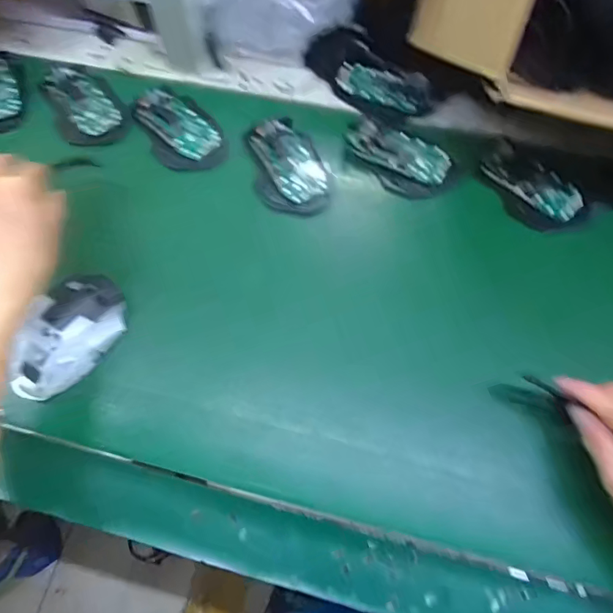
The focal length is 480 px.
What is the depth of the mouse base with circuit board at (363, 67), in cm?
52.4
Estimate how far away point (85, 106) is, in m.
0.506
